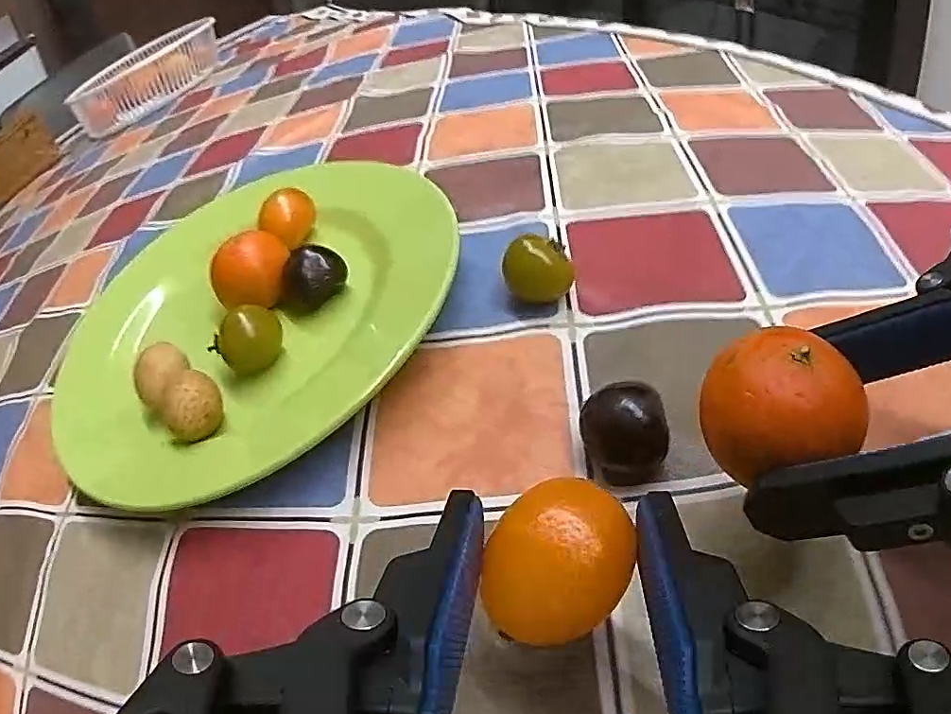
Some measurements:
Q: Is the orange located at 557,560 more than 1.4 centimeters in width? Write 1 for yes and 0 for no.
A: 1
